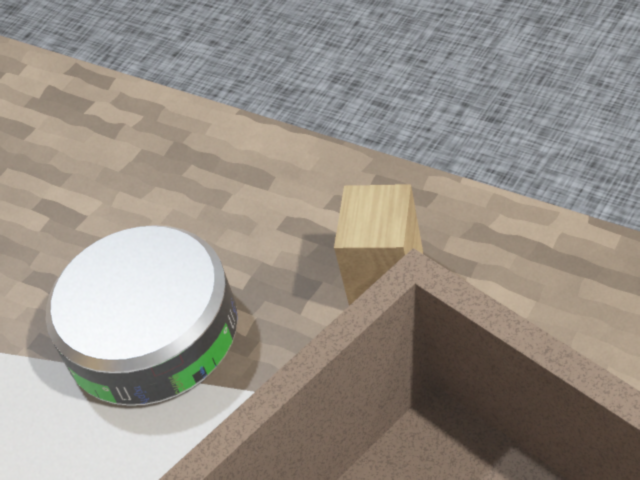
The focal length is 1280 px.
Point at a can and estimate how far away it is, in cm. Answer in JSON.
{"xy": [142, 315], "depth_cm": 57.5}
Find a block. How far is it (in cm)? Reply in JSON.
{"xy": [374, 233], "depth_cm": 56.6}
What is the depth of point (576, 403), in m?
0.471
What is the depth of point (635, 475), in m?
0.474
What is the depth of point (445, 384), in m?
0.552
